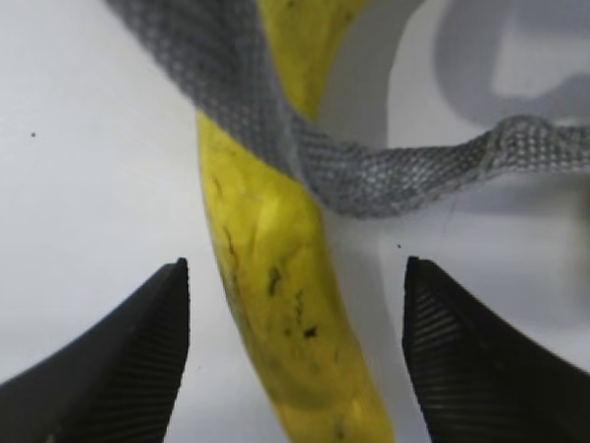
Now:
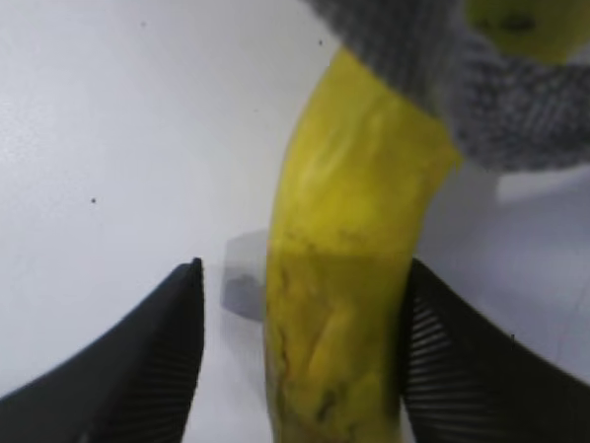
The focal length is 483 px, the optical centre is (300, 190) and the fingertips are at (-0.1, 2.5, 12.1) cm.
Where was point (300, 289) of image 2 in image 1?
[231, 190]
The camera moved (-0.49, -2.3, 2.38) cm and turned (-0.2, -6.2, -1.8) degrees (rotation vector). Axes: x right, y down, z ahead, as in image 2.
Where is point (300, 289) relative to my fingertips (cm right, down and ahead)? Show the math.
Match in image 1: (231, 190)
Lens distortion: small
With the camera's turn undone = (231, 190) rotated by (0.2, 6.2, 1.8) degrees = (284, 187)
Shift in y = 187 - 289 = -102 px
Pixels from centre = 187 - 190 = -3 px
Depth = (focal length · move down - pixels from centre · move ahead) / shift = (483 · (-2.3) - (-3) · 2.38) / (-102) = (-1110.9 - (-7.14)) / (-102) = -1103.76 / (-102) = 10.8 cm
Right of the camera = (x - centre x) · depth / focal length = (300 - 300) · 10.8 / 483 = 0.0 cm
Down from the camera = (y - centre y) · depth / focal length = (289 - 190) · 10.8 / 483 = 2.2 cm
Offset = (right, down, depth) - fingertips = (0.0, 2.2, 10.8) - (-0.1, 2.5, 12.1) = (0.1, -0.3, -1.3) cm
Would closing now pinch that exact spot? yes
